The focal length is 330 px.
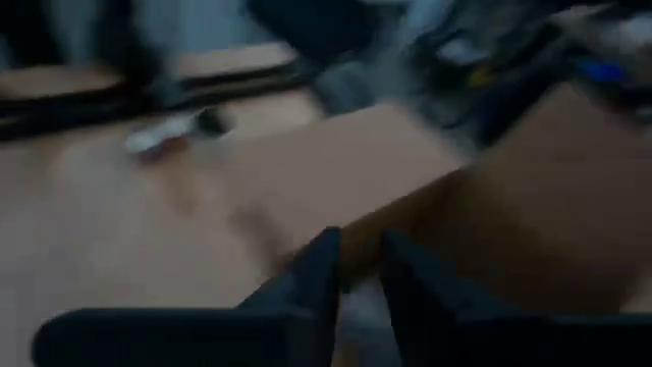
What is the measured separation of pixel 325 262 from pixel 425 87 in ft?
8.882

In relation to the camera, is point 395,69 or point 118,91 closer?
point 118,91

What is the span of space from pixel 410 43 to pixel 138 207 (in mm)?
2939

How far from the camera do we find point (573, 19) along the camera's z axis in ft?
6.187

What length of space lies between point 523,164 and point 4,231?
0.720 m

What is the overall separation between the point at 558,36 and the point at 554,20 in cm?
9.4

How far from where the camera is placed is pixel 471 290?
2.59 inches

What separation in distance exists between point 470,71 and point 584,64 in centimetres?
85.1

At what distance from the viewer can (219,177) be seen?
0.634 metres

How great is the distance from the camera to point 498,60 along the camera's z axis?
2.497 meters

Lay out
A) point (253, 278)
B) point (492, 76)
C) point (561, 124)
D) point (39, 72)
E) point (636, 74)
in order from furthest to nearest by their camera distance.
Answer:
point (492, 76) > point (636, 74) > point (39, 72) > point (253, 278) > point (561, 124)

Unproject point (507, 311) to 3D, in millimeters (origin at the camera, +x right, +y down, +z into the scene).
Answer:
(32, 22, 58)

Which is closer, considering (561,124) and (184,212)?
(561,124)

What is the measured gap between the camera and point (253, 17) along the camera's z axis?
139.6cm

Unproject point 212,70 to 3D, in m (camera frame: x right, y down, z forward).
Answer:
(-0.296, -0.292, 0.844)

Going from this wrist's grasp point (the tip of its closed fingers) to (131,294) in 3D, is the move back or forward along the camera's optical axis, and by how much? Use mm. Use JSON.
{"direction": "forward", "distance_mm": 356}

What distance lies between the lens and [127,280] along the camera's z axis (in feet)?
1.561

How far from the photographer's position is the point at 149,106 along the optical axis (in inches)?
27.03

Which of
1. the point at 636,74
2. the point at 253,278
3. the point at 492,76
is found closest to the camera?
the point at 253,278

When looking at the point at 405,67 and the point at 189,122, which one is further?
the point at 405,67

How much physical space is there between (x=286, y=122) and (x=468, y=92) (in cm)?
228.3

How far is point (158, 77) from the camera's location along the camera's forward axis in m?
0.642

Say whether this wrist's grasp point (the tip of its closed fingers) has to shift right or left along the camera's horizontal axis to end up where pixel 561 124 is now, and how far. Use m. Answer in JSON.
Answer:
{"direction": "right", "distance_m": 0.262}

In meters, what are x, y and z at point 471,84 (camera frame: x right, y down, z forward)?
(1.138, -0.803, 2.623)

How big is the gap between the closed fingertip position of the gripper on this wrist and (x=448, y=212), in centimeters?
41.8

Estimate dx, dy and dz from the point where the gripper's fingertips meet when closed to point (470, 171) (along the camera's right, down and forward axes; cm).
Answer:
(18.5, -3.7, 34.7)

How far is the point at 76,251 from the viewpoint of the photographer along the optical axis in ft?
1.586
